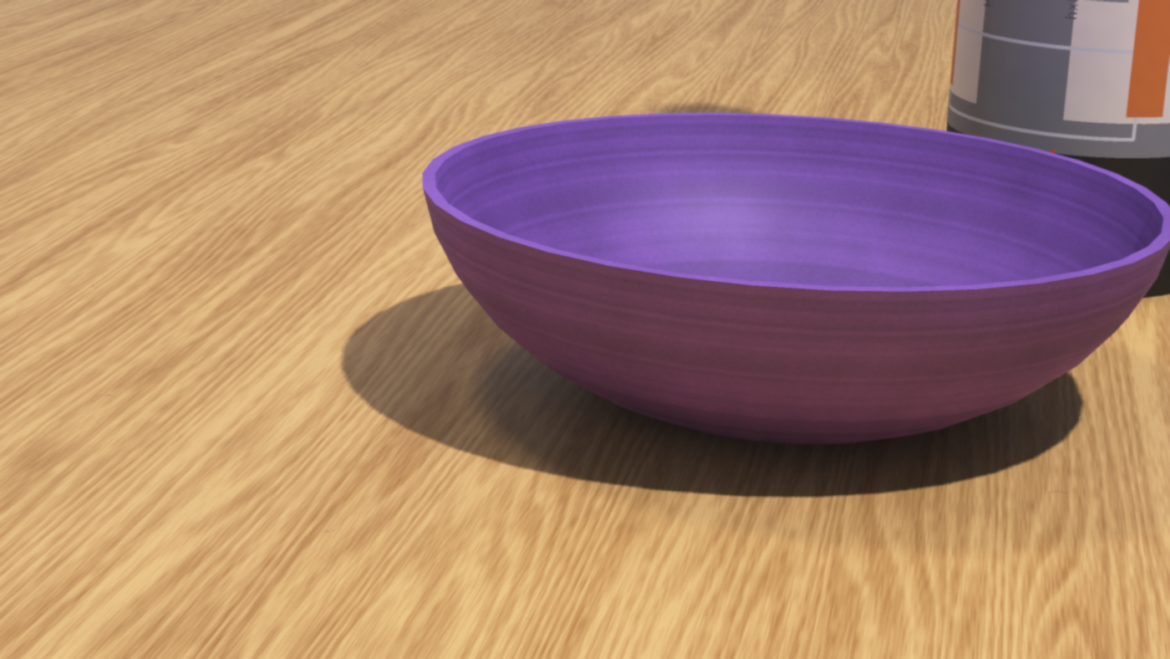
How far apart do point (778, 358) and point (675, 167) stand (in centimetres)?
15.5

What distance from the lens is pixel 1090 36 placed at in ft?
1.961

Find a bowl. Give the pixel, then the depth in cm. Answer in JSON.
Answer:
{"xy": [794, 232], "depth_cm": 58.9}

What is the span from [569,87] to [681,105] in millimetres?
52

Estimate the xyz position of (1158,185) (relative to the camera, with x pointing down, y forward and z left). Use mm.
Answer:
(-40, 612, -157)

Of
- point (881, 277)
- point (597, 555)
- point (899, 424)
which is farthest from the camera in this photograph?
point (881, 277)

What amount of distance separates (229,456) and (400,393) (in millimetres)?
56

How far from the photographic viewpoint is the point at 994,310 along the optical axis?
443mm

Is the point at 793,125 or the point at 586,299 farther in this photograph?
the point at 793,125

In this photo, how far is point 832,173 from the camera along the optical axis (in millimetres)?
593

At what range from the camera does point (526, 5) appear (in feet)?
3.560

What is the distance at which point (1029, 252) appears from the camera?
0.558 m

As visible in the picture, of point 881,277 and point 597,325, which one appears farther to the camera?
point 881,277

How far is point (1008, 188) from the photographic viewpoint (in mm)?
570

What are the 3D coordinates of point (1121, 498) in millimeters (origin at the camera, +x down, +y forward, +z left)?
(36, 470, -113)

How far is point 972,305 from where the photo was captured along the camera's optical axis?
0.440 metres

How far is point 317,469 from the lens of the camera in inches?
18.40

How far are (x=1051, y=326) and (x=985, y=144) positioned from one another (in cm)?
13.1
